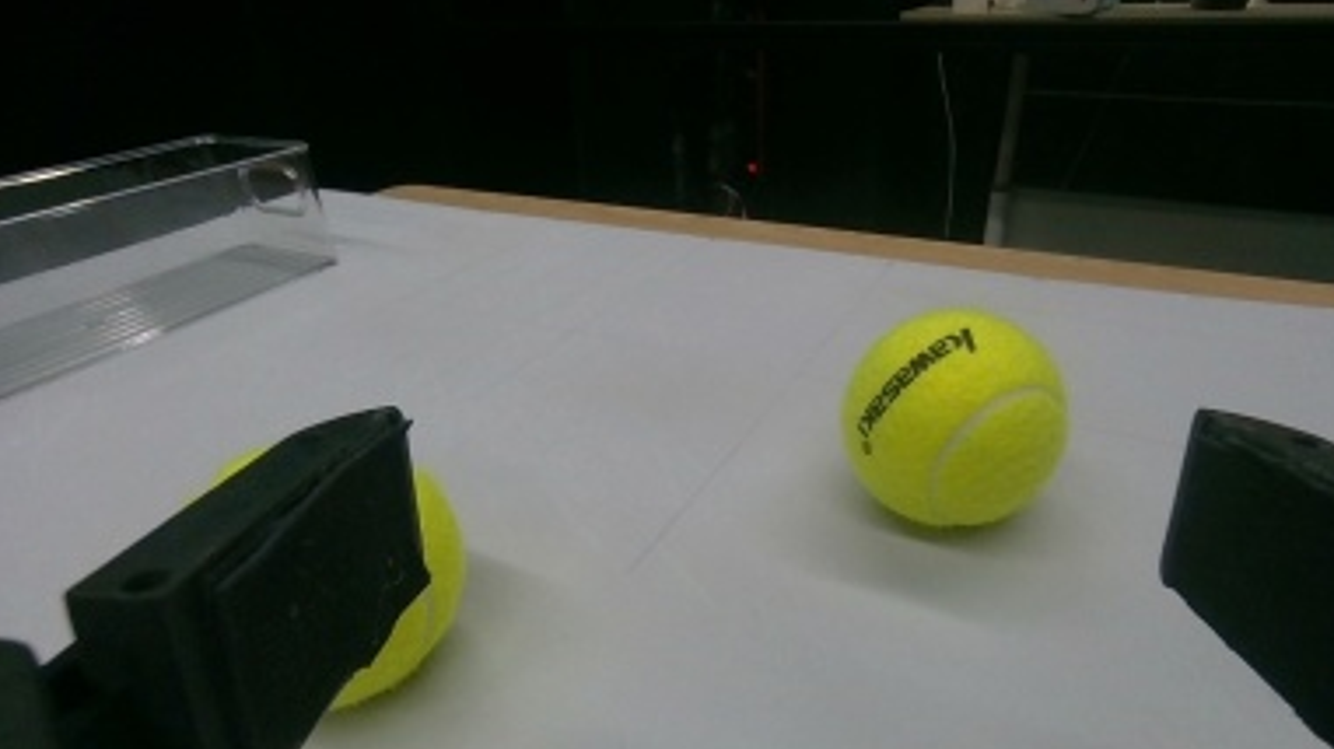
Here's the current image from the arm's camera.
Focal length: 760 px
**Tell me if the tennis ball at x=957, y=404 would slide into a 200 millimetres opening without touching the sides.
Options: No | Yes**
Yes

